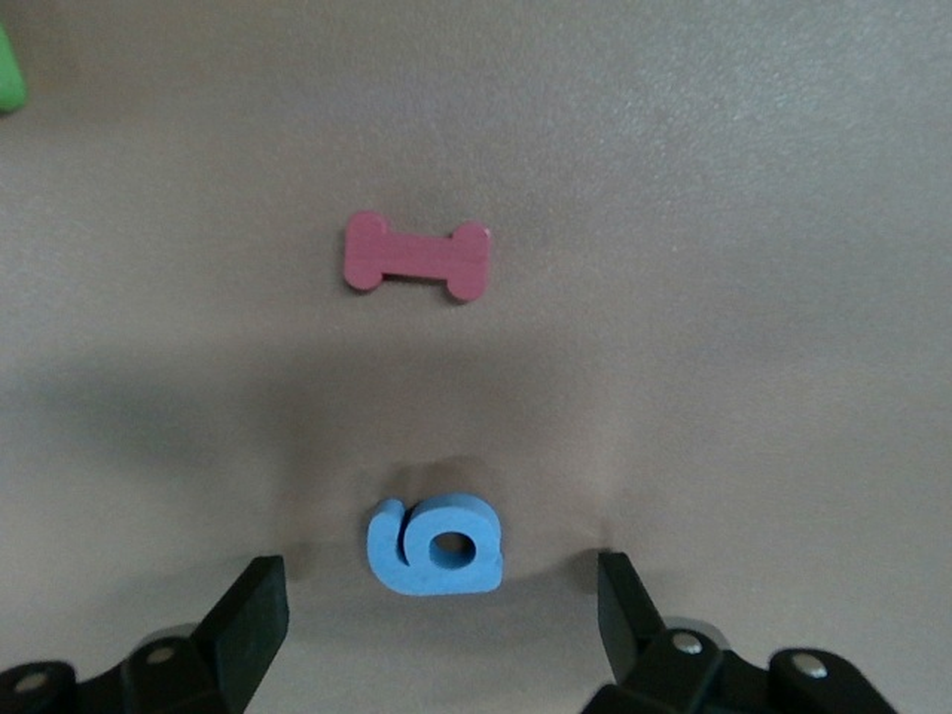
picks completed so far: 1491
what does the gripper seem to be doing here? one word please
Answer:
grasping
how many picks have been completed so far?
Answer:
1491 picks have been completed so far.
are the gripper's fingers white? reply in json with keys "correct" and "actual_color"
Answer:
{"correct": false, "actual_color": "black"}
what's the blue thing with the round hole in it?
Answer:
it's a chunky blue piece with a curl, shaped like a letter a or a number 6.
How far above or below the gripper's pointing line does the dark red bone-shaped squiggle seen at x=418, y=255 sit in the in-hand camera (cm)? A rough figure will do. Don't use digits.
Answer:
Up by nine centimetres
